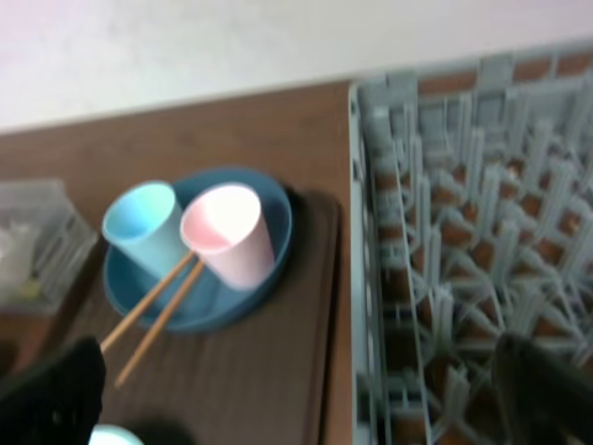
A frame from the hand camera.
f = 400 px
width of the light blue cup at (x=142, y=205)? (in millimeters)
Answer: ~91 mm
